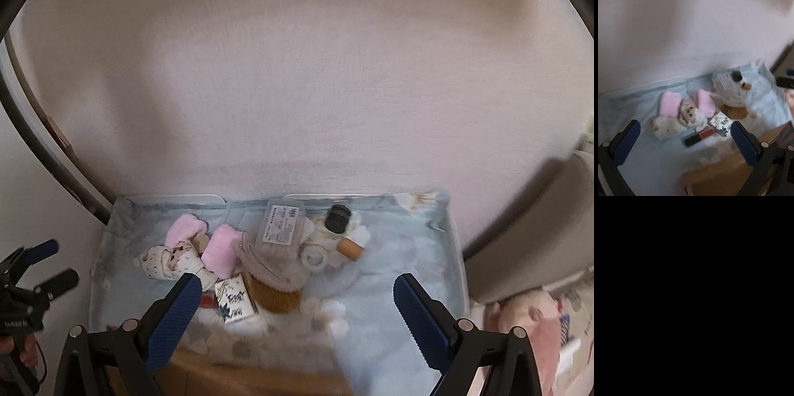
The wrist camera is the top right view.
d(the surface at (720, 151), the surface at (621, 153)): 0.26 m
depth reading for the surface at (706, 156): 0.26 m
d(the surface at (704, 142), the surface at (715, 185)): 0.13 m
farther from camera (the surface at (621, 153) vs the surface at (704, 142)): the surface at (704, 142)
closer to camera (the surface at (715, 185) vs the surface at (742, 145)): the surface at (742, 145)
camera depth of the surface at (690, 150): 0.26 m
